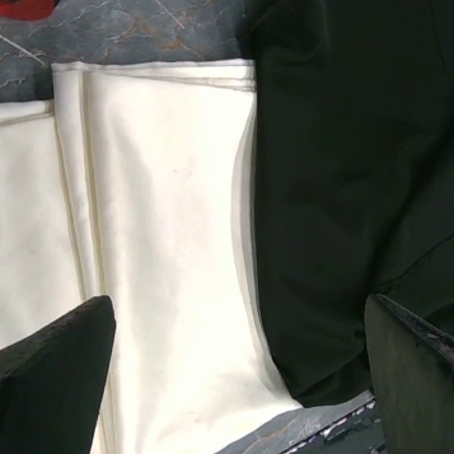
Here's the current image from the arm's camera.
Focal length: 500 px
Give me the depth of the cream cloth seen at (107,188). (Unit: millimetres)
265
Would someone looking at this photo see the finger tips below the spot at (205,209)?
yes
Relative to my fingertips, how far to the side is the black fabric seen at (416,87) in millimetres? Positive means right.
+126
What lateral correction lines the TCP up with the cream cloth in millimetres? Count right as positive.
-70
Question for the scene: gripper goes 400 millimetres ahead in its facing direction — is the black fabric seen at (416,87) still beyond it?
no
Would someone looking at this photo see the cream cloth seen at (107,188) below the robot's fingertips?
no
